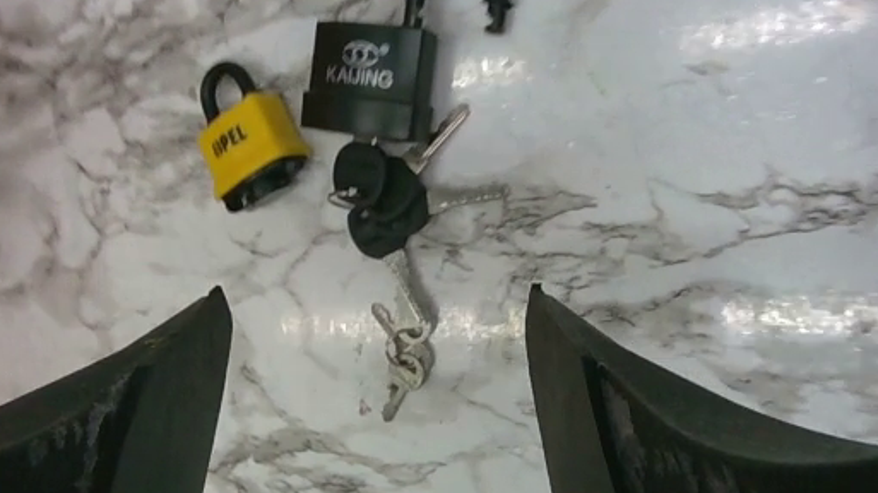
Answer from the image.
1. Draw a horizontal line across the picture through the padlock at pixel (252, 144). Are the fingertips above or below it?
below
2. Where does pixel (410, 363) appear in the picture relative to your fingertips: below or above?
below
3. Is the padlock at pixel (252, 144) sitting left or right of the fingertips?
left
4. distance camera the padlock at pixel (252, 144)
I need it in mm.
305 millimetres
